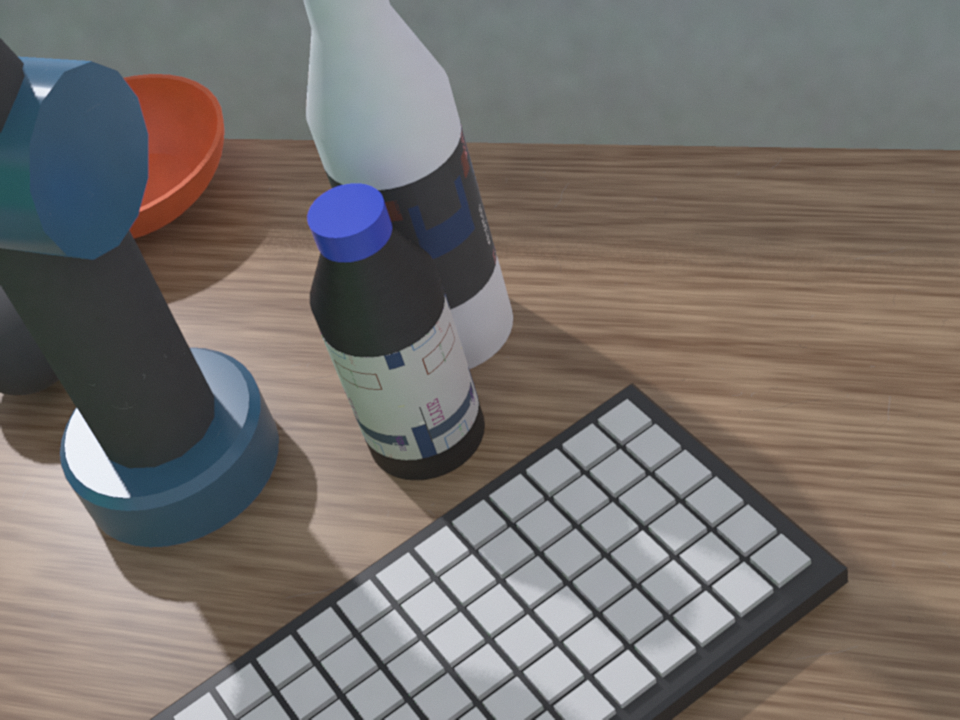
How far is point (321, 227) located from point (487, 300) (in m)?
0.125

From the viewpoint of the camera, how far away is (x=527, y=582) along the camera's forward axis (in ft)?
1.961

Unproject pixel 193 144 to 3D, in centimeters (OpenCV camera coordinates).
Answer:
(-15.8, -11.9, 84.3)

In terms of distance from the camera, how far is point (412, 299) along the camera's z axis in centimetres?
59.7

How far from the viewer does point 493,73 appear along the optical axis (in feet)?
3.116

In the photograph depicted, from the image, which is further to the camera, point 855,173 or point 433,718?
point 855,173

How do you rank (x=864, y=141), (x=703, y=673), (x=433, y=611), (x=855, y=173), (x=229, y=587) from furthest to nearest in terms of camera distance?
1. (x=864, y=141)
2. (x=855, y=173)
3. (x=229, y=587)
4. (x=433, y=611)
5. (x=703, y=673)

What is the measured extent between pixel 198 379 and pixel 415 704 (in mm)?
173

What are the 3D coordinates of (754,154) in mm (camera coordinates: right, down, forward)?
(136, -102, 759)

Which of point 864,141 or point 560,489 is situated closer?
point 560,489

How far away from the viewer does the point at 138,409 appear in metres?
0.629

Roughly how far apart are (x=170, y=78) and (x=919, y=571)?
0.485m

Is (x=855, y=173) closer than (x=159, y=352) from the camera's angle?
No

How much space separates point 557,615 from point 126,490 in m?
0.195

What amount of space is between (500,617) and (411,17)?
46.3 centimetres

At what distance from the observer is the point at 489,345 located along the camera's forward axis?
70.0 cm

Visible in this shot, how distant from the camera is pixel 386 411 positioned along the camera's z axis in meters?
0.631

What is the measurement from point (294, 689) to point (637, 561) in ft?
0.462

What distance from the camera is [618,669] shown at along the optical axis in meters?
0.564

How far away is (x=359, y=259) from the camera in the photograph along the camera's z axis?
58.2cm

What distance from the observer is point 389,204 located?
0.626 m

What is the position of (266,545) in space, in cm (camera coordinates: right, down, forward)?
(-9.2, 8.0, 65.8)

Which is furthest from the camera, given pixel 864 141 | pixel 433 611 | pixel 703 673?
pixel 864 141
